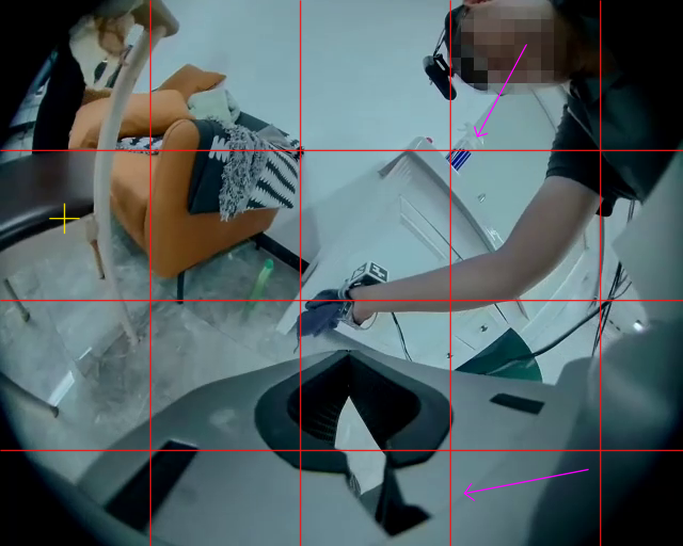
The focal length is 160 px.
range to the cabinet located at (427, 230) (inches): 16.6
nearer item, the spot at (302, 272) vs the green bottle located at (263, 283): green bottle located at (263, 283)
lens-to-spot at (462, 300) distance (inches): 9.4
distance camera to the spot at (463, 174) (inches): 33.1
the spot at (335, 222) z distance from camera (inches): 34.7
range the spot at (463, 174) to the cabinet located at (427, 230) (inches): 35.1
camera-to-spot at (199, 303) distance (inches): 18.3
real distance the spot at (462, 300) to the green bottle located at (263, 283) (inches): 24.1
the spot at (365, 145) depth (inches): 27.2
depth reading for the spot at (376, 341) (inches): 25.2
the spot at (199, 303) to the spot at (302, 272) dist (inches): 24.7
